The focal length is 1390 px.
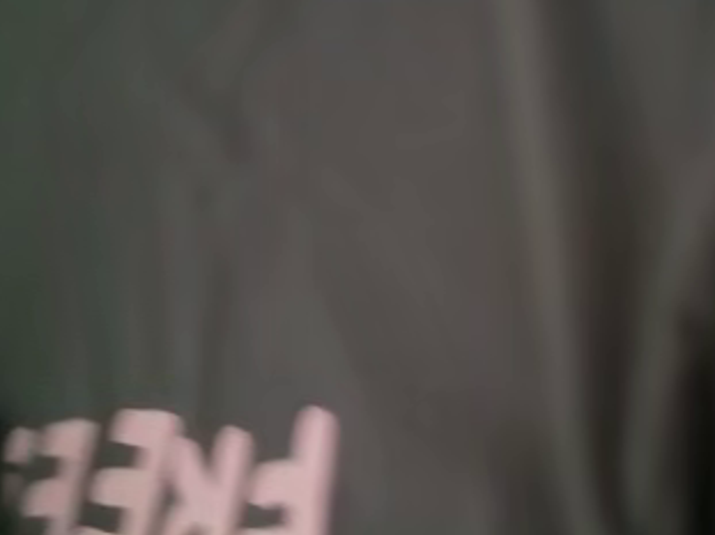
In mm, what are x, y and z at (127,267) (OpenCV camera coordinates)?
(-84, 0, 525)

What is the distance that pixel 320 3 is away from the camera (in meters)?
0.500

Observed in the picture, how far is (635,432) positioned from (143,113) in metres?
0.289

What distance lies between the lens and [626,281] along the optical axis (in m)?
0.352

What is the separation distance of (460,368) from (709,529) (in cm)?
9.2

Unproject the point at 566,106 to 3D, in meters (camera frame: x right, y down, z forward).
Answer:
(0.059, -0.046, 0.390)

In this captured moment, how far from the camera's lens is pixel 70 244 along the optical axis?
0.559 metres

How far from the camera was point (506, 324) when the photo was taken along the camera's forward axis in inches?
14.85

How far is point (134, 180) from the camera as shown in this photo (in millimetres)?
544

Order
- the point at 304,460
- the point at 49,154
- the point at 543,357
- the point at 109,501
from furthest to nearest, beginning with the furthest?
the point at 49,154 > the point at 109,501 > the point at 304,460 > the point at 543,357

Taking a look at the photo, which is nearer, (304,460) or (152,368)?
(304,460)

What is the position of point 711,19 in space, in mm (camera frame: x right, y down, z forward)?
(95, -67, 365)

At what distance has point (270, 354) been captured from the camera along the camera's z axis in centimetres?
44.6

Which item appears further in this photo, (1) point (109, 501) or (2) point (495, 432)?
(1) point (109, 501)

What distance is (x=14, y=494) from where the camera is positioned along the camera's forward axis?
518mm

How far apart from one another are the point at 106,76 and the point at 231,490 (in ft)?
0.732

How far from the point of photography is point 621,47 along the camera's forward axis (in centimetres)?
38.4

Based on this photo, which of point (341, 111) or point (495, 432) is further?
point (341, 111)

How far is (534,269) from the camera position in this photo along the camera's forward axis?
37.7cm

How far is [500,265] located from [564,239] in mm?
24

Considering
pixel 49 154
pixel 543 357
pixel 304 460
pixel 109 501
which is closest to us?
pixel 543 357

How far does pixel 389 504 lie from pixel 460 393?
1.41 inches

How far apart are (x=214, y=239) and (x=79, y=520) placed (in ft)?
0.339
